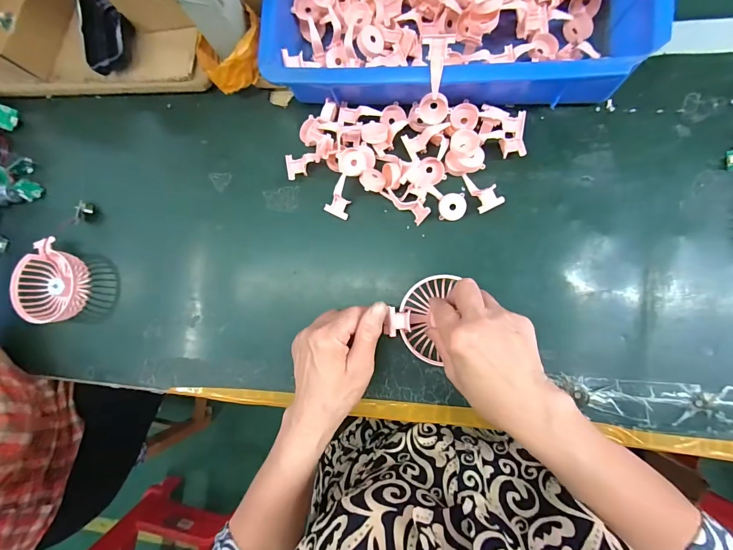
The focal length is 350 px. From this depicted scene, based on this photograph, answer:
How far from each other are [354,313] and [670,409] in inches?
12.53

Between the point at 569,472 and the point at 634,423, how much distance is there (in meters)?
0.13

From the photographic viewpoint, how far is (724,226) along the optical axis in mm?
343

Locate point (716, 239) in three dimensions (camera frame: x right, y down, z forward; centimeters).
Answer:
(35.0, -3.5, 34.8)

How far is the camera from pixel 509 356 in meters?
0.28

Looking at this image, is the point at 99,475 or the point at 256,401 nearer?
the point at 256,401

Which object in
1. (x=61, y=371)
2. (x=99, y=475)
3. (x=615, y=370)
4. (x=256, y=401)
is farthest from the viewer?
(x=99, y=475)

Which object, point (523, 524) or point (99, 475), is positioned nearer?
point (523, 524)

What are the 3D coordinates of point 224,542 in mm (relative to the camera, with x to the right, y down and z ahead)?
(-132, 249, 323)

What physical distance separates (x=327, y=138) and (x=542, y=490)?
38.5 cm

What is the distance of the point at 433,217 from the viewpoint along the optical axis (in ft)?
1.25

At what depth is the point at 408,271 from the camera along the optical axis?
386 mm

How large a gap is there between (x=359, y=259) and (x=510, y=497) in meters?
0.26

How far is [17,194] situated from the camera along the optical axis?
0.46 meters

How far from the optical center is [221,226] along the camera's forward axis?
1.400 feet

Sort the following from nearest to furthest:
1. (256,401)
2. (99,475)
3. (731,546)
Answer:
(731,546), (256,401), (99,475)

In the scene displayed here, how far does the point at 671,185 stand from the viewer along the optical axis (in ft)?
1.14

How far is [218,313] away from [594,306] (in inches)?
16.49

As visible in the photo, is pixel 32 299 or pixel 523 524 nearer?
pixel 523 524

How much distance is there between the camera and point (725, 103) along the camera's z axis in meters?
0.34

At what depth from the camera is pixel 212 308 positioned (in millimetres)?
424

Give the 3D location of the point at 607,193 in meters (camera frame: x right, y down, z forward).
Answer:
(0.250, -0.084, 0.360)

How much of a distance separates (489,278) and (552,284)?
0.208ft
